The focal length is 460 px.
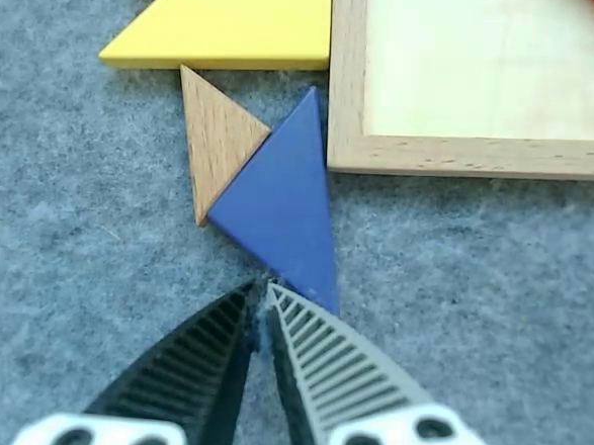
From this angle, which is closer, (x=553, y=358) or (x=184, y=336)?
(x=184, y=336)

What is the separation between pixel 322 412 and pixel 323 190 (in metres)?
0.062

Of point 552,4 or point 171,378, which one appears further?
point 552,4

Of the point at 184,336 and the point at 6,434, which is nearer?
the point at 184,336

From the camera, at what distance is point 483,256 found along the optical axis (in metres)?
0.130

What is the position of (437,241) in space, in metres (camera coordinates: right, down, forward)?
(0.040, 0.005, 0.131)

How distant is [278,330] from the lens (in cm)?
10.9

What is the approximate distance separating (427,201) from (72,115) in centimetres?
11.1

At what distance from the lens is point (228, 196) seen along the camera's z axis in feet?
0.419

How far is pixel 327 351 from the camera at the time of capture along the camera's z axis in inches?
3.82

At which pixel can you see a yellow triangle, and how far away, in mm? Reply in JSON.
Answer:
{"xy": [239, 22], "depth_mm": 131}

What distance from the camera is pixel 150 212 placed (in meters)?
0.138

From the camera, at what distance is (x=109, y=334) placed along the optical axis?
5.37 inches

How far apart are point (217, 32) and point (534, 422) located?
0.140 meters

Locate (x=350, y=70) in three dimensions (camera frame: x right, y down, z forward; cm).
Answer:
(1.5, -4.3, 12.8)

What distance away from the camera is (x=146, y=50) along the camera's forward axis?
13.3cm

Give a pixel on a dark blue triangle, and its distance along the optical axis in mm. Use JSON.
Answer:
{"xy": [281, 214], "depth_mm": 126}

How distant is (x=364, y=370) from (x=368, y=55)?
0.288ft

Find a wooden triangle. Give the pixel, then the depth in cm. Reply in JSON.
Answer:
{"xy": [217, 140], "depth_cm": 12.9}

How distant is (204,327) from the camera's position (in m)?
0.107

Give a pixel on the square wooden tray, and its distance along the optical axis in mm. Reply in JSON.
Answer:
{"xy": [441, 156], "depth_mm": 123}
